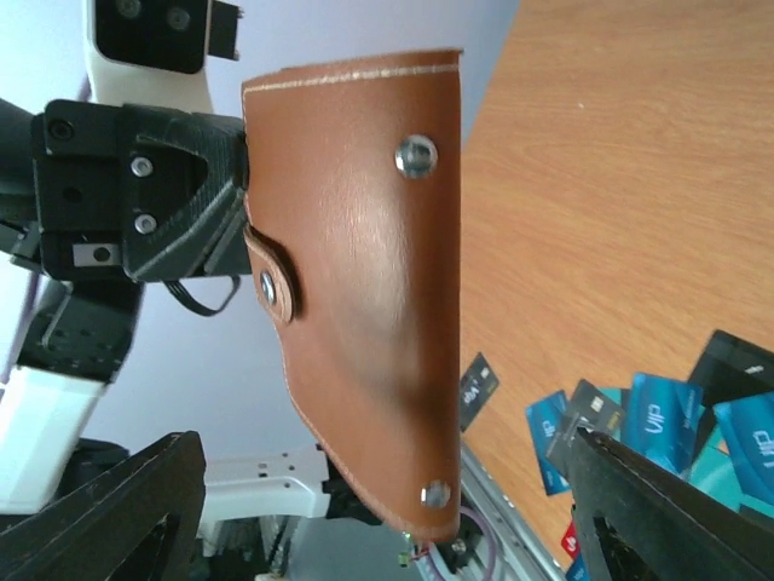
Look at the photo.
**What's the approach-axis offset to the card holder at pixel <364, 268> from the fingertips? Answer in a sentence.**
That'd be 1.2 centimeters.

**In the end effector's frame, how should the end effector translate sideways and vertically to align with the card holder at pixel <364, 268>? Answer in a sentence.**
It's 0.4 centimeters left and 3.6 centimeters up in the gripper's frame.

